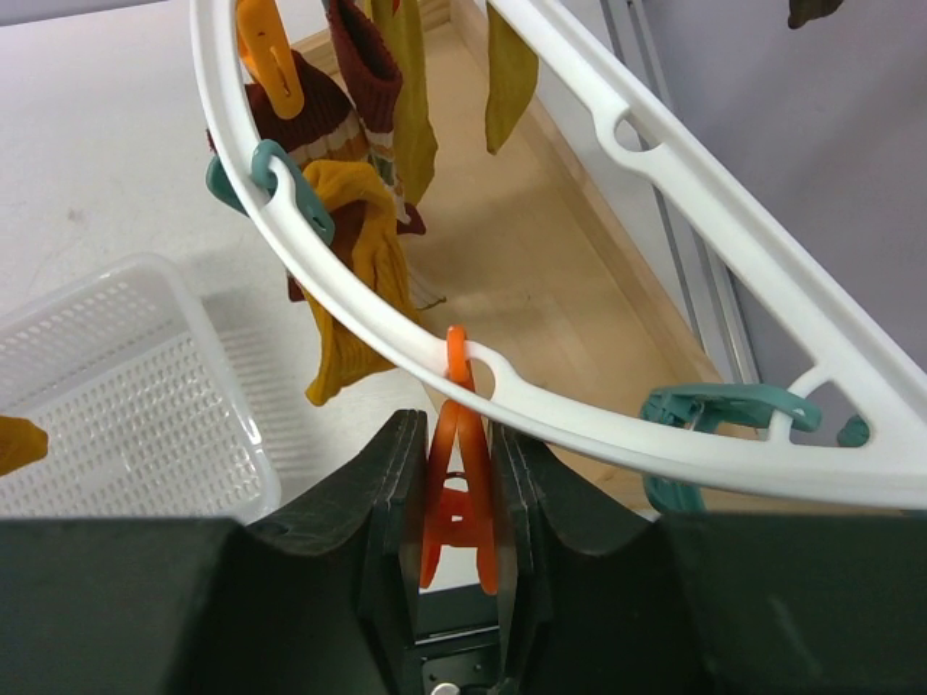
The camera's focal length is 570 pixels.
If you cut out the orange clip at [471, 532] and the teal clip at [310, 206] and pasted them in a row keeping their left-to-right order, which would be leftmost, the orange clip at [471, 532] or the teal clip at [310, 206]? the teal clip
To avoid crossing, the arm entering from the image's right edge should take which object, the orange clip at [471, 532] or the teal clip at [310, 206]? the orange clip
If the image is read out row by row starting from the top, is the teal clip at [310, 206] reached after the orange clip at [471, 532]? no
Viewing this photo on a small screen that starts at the top and scrolls down, which of the teal clip at [310, 206] or the orange clip at [471, 532] comes into view last? the orange clip
